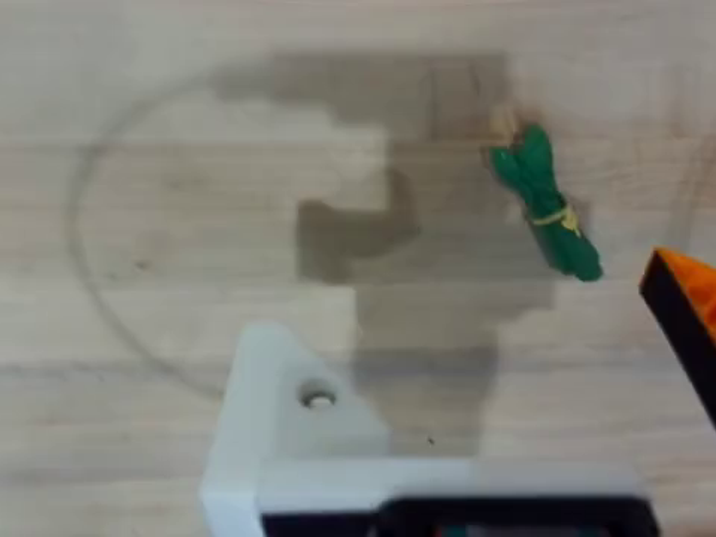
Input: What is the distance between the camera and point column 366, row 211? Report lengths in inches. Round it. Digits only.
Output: 14
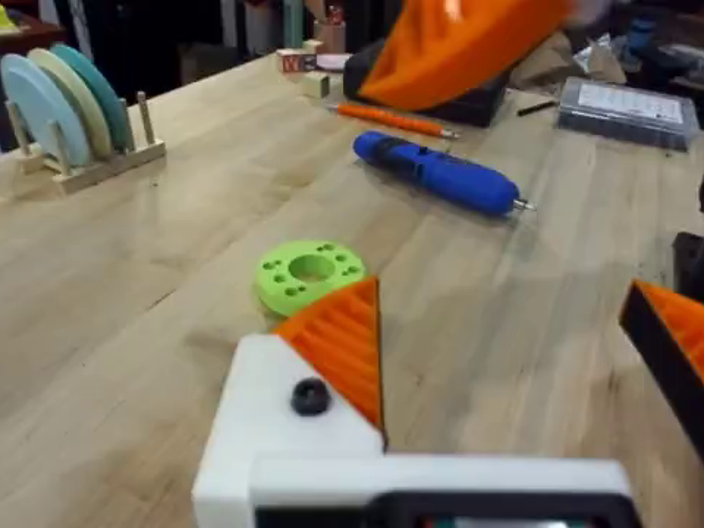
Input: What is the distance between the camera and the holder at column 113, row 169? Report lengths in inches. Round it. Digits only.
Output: 23
